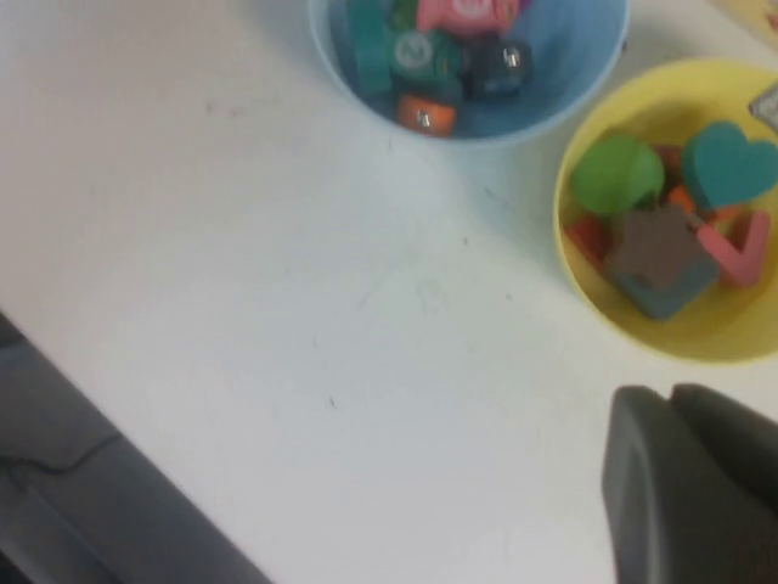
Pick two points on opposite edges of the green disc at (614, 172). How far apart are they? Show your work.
True size ≈ 3.1 cm
Edges: (600, 139), (629, 209)
Apparent size = √((629 - 600)² + (209 - 139)²) = 76 px
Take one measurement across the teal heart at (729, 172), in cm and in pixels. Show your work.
True size ≈ 3.3 cm
Edges: (729, 122), (729, 205)
Apparent size = 205 - 122 = 83 px
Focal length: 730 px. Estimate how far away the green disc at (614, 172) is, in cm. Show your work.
Distance = focal length × true size / apparent size = 730 × 3.1 / 76 = 29.8 cm
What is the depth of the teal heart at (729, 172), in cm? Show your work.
Distance = focal length × true size / apparent size = 730 × 3.3 / 83 = 29.0 cm
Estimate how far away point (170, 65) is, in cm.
33.4
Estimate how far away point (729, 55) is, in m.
0.329
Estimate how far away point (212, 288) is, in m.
0.326
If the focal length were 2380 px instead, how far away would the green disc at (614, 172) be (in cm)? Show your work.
Distance = focal length × true size / apparent size = 2380 × 3.1 / 76 = 97.1 cm
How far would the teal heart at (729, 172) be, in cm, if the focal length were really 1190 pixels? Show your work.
Distance = focal length × true size / apparent size = 1190 × 3.3 / 83 = 47.3 cm
